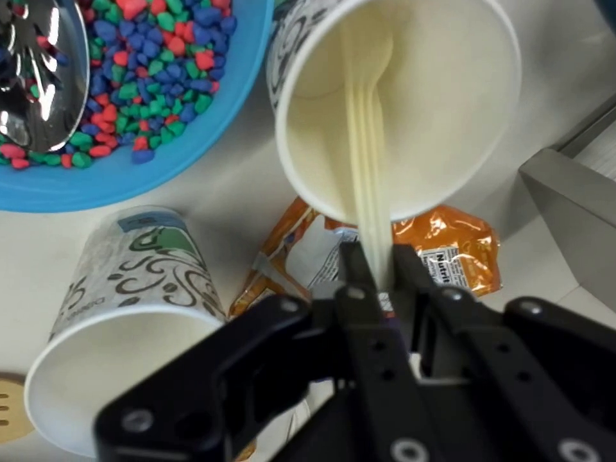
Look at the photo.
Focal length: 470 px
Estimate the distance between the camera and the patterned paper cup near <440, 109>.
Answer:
Depth: 0.197 m.
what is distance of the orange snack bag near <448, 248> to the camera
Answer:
Roughly 0.291 m.
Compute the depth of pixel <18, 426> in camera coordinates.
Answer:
Its depth is about 0.316 m.
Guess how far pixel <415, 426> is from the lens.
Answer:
Looks like 0.075 m.
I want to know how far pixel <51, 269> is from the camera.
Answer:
Around 0.271 m.
